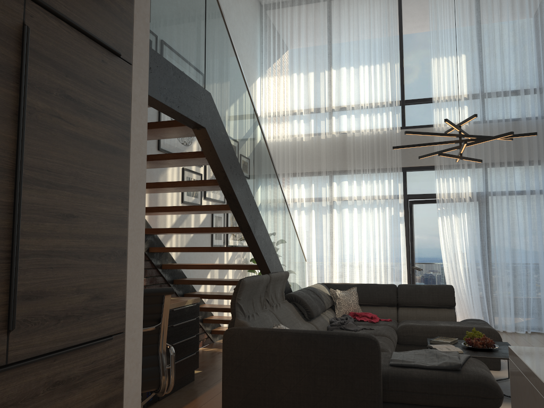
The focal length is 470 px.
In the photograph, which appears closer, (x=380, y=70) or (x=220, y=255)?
(x=220, y=255)

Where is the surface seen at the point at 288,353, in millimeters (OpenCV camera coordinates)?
(106, 975, 3082)

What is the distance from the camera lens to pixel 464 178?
707 centimetres

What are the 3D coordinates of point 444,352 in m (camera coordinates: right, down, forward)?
(1.25, 1.07, 3.40)

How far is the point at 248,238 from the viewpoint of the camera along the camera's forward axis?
4.10 metres

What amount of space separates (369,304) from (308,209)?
93.6 inches

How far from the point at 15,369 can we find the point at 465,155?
22.3ft

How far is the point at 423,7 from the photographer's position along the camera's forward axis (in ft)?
25.4

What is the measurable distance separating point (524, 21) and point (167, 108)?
255 inches

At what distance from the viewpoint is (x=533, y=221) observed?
6.80 m

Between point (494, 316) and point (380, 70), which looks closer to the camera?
point (494, 316)

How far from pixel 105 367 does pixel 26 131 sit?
0.94 m

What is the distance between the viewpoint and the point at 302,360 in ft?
10.0

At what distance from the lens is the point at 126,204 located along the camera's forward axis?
1997mm

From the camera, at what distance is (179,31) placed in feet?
9.65

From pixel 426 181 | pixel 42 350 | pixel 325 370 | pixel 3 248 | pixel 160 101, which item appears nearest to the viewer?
pixel 3 248

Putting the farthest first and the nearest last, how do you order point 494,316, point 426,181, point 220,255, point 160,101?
point 426,181, point 494,316, point 220,255, point 160,101

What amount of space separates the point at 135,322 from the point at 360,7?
286 inches

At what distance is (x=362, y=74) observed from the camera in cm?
769

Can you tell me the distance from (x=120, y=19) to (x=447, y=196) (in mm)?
6059

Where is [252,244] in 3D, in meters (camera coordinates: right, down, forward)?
(-0.18, 0.35, 4.16)

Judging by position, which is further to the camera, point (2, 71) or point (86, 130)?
point (86, 130)

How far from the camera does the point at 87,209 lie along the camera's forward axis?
176 centimetres
